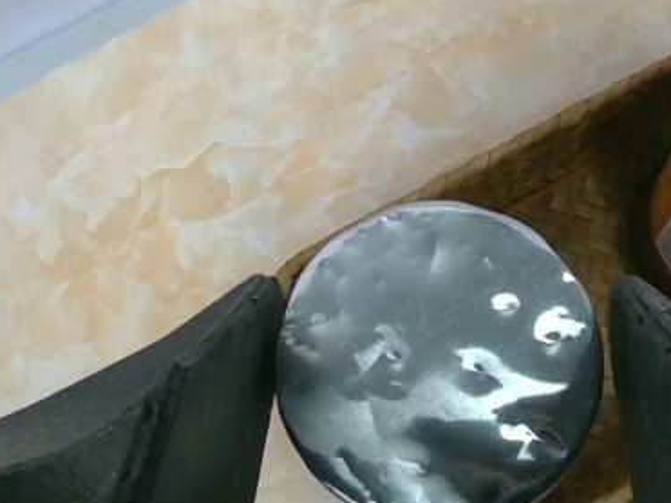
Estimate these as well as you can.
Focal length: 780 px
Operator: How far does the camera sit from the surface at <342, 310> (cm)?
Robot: That's 13.9 cm.
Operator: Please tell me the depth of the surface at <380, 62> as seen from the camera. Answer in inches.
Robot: Approximately 12.4 in.
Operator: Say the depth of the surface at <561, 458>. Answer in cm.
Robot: It's 12.8 cm away.
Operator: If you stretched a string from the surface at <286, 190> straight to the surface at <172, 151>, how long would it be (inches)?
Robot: Somewhere around 2.0 in.
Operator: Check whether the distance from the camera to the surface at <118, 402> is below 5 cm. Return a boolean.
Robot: False
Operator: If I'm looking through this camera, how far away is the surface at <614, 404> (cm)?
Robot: Roughly 26.7 cm from the viewpoint.
